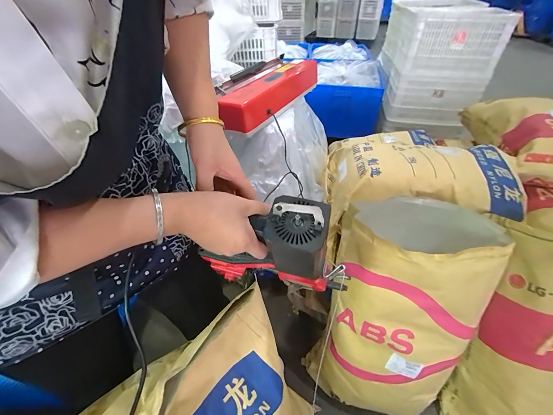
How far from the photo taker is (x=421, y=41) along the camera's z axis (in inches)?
59.06

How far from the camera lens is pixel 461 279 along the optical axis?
0.57 m

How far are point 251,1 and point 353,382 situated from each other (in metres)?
1.45

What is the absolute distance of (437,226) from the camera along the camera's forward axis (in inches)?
28.83

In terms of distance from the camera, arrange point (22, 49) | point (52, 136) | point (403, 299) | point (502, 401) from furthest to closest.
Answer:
point (502, 401)
point (403, 299)
point (52, 136)
point (22, 49)

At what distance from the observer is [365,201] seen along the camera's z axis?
786 mm

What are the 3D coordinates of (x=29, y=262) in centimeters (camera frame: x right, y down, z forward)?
(-17.6, 4.0, 19.1)

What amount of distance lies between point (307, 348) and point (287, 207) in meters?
0.90

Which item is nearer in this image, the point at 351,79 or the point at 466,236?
the point at 466,236

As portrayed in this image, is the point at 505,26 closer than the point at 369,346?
No

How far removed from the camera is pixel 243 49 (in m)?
1.10

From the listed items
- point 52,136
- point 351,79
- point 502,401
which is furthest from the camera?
point 351,79

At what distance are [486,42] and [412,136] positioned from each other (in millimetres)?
679

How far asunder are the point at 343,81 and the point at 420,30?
51.9 centimetres

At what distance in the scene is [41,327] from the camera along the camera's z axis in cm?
34.4

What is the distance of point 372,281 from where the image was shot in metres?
0.60

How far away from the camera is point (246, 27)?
1.07m

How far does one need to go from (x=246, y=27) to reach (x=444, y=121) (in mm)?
1350

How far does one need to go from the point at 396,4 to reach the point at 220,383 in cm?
245.0

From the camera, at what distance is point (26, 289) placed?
0.648 ft

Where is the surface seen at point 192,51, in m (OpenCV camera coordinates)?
(-0.103, -0.191, 0.328)

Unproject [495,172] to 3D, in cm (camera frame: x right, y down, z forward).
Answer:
(72.7, -11.5, 86.9)
